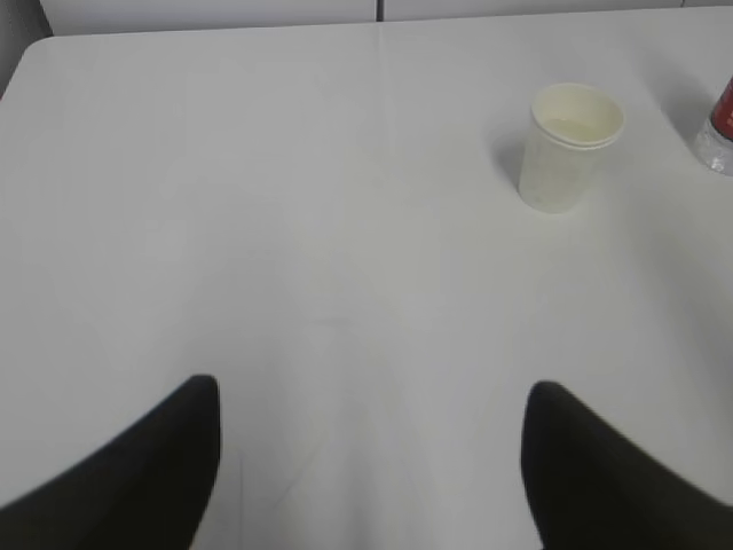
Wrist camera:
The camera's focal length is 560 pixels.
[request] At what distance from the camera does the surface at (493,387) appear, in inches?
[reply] 14.4 inches
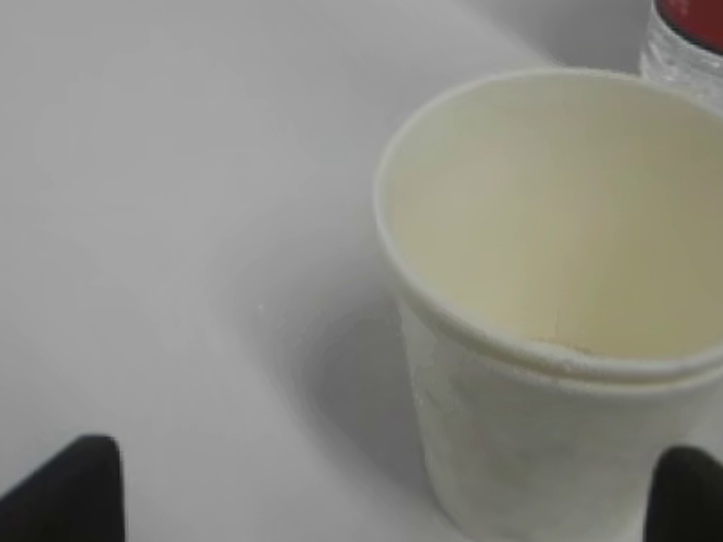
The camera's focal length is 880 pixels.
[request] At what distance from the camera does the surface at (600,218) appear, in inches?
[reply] 7.3 inches
